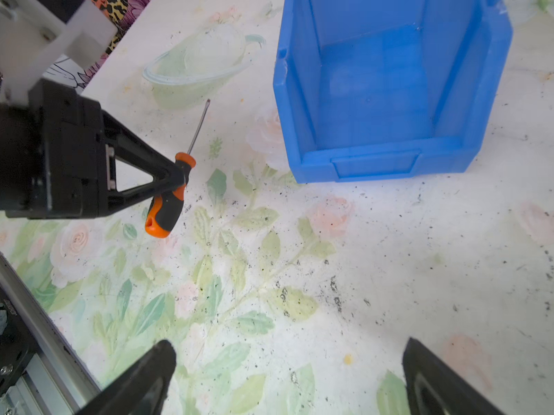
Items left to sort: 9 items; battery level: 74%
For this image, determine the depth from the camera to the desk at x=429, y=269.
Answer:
The camera is 7.9 inches from the desk at x=429, y=269.
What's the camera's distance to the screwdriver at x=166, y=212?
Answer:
Roughly 8.8 inches from the viewpoint.
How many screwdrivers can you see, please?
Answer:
There is one screwdriver in view.
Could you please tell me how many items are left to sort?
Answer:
There are 9 items left to sort.
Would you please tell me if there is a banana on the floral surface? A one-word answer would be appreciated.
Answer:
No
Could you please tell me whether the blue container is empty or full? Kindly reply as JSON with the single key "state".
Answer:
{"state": "empty"}
